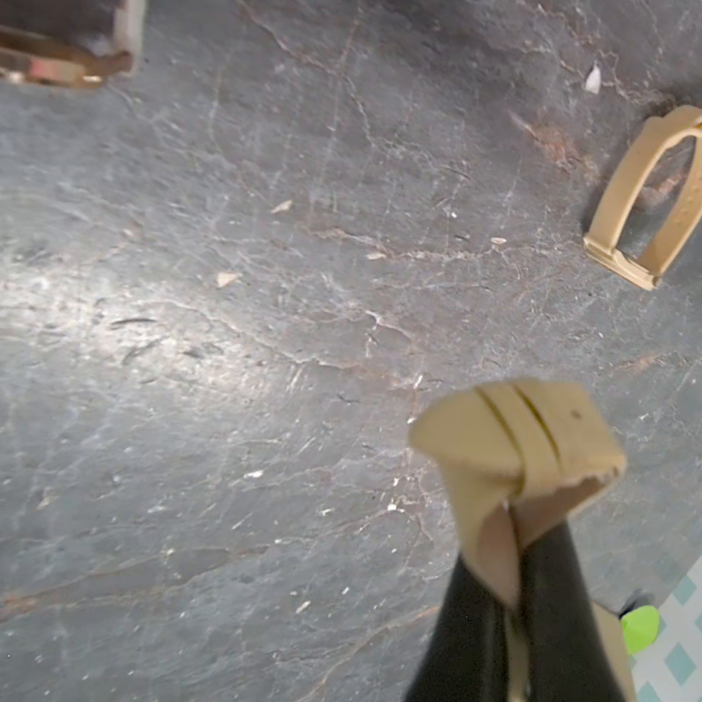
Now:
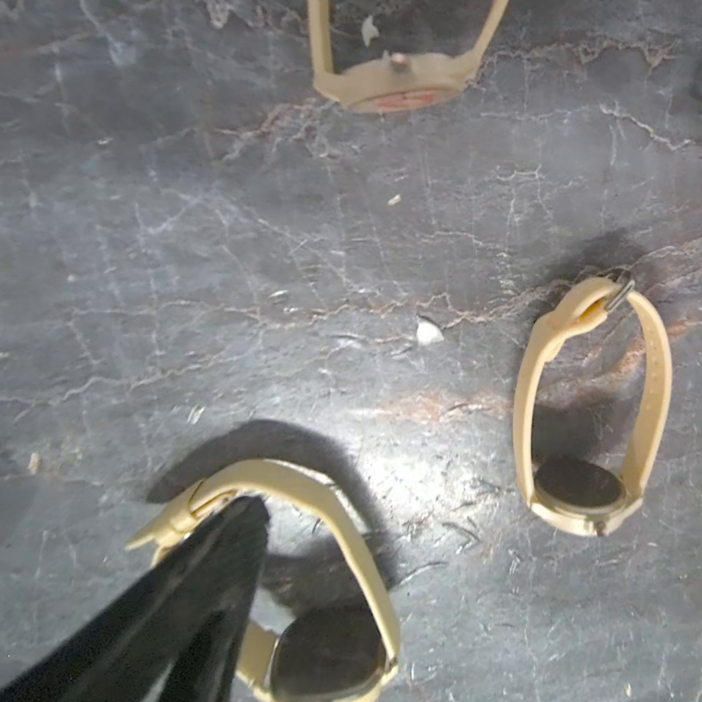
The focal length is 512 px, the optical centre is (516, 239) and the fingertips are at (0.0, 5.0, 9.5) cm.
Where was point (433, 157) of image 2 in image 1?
out of view
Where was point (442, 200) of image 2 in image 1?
out of view
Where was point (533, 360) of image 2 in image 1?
[656, 142]
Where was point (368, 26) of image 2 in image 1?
out of view
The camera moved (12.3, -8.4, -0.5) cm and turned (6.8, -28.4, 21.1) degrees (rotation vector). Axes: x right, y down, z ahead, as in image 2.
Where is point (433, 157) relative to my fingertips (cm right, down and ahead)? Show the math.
Match in image 1: out of view, so can't triangulate
Depth by eye ~ 15.4 cm
Right of the camera ~ -2.5 cm
Down from the camera ~ -2.3 cm
Offset = (right, down, depth) - fingertips = (-2.5, -2.3, 15.4) - (0.0, 5.0, 9.5) = (-2.5, -7.3, 5.9) cm
Between the fingers? no
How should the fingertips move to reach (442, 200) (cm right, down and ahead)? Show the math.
Match in image 1: out of view, so can't triangulate
Depth by eye ~ 15.8 cm
Right of the camera = (x - centre x) * depth / focal length = (442 - 516) * 15.8 / 512 = -2.3 cm
Down from the camera = (y - centre y) * depth / focal length = (200 - 239) * 15.8 / 512 = -1.2 cm
Offset = (right, down, depth) - fingertips = (-2.3, -1.2, 15.8) - (0.0, 5.0, 9.5) = (-2.3, -6.2, 6.3) cm
Between the fingers? no
